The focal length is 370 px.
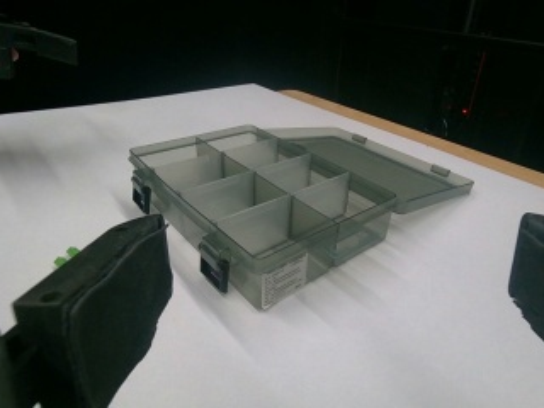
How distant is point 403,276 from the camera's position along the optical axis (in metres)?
0.258

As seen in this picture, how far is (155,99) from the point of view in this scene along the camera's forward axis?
618mm

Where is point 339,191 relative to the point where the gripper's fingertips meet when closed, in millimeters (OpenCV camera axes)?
(37, -17, 190)

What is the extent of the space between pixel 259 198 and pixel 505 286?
196 mm

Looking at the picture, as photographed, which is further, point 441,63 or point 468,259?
point 441,63

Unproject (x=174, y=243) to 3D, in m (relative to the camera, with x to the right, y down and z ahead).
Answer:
(-0.073, 0.030, 0.287)

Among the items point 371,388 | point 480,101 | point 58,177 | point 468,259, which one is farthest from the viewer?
point 480,101

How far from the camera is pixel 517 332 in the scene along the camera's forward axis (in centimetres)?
21.3

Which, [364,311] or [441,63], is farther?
[441,63]

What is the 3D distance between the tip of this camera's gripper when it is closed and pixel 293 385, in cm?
11.5

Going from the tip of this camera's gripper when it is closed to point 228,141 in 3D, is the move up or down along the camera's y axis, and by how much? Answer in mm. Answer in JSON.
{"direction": "up", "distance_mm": 71}

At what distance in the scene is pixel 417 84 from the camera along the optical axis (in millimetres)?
1442

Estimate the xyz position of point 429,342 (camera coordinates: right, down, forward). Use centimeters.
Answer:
(9.2, 8.1, 20.9)

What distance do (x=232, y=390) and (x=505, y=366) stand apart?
150mm

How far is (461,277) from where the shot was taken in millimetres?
257

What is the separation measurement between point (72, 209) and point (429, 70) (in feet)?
4.673

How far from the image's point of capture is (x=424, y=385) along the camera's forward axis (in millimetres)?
185

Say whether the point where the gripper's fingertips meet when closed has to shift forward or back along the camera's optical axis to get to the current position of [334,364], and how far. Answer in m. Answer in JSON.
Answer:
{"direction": "forward", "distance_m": 0.086}

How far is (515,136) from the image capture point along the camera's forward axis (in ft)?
4.769

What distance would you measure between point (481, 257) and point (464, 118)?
1.599 meters

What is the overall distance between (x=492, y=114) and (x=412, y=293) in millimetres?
1600

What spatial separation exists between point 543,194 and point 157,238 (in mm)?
428

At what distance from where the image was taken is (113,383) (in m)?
0.069

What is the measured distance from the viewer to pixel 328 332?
0.706ft

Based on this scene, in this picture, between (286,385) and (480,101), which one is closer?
(286,385)

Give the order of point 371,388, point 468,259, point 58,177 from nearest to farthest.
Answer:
1. point 371,388
2. point 468,259
3. point 58,177

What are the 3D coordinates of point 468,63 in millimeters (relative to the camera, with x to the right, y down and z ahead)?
(858, -614, 1535)
